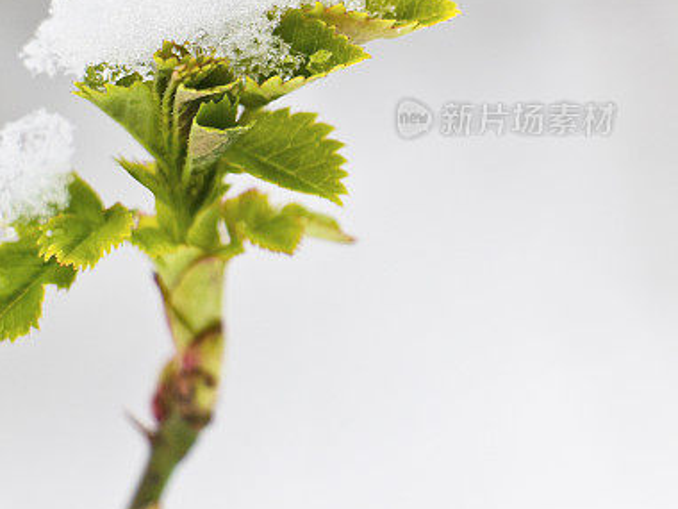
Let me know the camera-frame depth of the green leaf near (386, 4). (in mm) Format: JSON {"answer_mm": 160}
